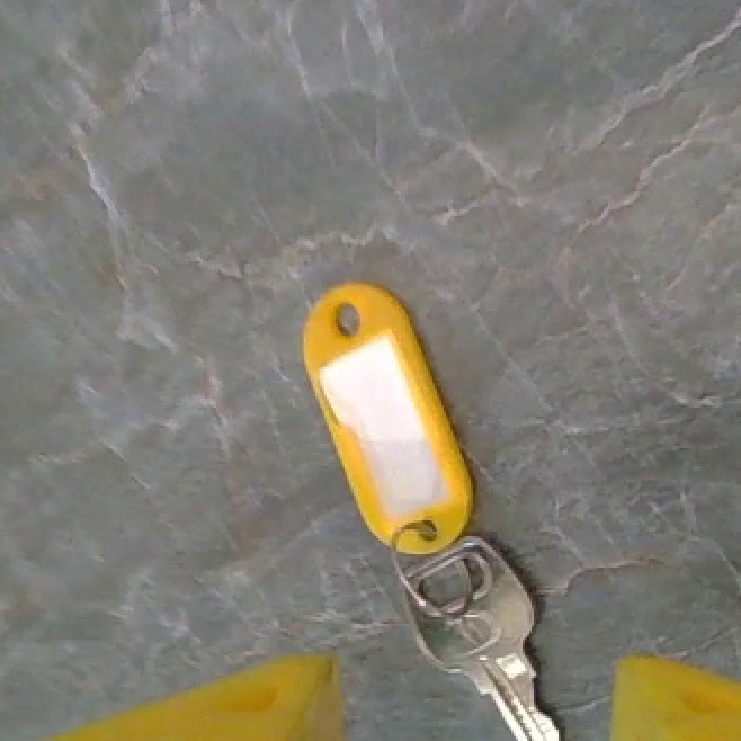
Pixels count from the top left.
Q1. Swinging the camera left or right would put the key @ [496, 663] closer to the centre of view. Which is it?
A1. right

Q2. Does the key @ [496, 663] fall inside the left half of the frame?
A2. no

